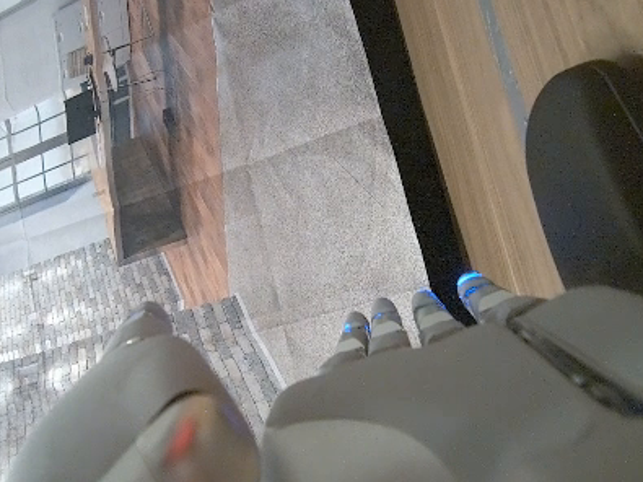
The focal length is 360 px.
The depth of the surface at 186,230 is 52.0 cm.
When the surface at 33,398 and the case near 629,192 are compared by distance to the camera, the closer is the case near 629,192.
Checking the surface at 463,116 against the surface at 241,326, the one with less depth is the surface at 463,116.
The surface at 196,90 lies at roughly 54.7 cm from the camera.
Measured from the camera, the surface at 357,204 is 48.7 cm away.
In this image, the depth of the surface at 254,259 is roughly 49.9 cm.
